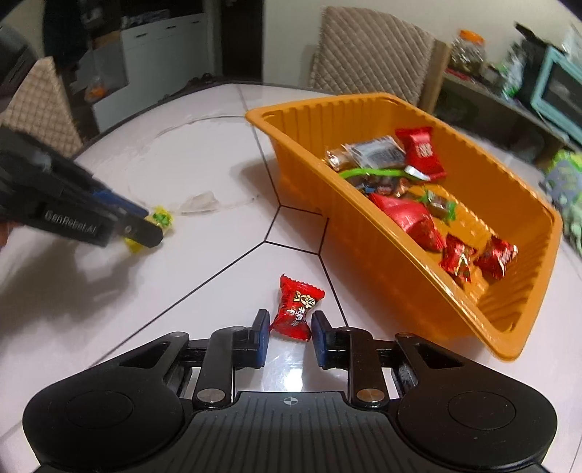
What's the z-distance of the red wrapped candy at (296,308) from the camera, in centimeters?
The red wrapped candy at (296,308) sits about 16.2 centimeters away.
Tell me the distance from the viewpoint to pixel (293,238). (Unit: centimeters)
Somewhere near 21.9 centimeters.
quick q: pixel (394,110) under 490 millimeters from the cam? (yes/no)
yes
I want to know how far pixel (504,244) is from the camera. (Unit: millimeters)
Close to 202 millimeters.
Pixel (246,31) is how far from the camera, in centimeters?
208.9 centimeters, roughly.
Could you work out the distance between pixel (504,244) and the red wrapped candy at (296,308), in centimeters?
About 20.9 centimeters apart.
